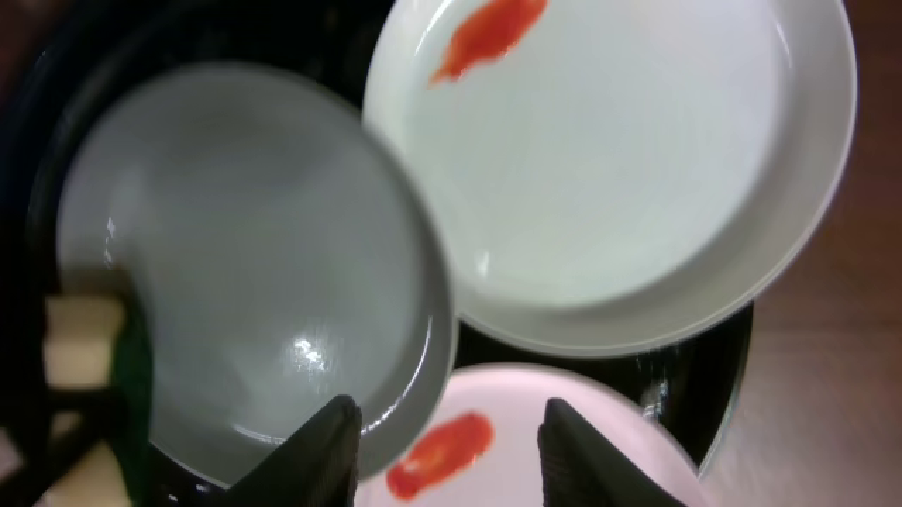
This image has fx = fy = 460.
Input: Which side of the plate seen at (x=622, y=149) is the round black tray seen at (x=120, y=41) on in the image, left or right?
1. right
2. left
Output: 2
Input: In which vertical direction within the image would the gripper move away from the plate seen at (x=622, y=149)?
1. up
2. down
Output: 2
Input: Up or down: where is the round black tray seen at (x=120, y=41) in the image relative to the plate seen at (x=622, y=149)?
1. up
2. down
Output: 1
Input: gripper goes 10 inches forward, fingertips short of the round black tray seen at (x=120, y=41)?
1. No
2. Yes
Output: 1
